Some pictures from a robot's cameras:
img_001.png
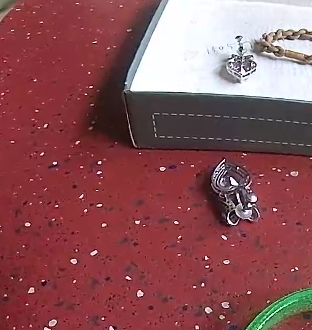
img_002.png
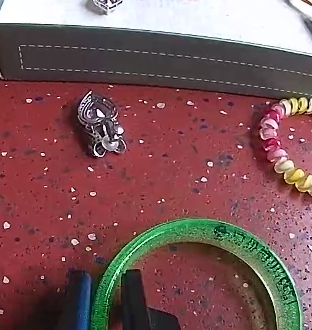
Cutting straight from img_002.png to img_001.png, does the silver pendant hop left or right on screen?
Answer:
right
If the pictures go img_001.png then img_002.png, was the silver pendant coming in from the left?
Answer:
no
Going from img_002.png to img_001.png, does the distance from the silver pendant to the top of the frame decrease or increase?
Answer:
increase
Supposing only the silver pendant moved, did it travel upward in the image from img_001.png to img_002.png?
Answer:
yes
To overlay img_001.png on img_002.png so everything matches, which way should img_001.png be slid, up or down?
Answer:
up
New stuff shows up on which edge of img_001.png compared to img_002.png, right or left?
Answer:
left
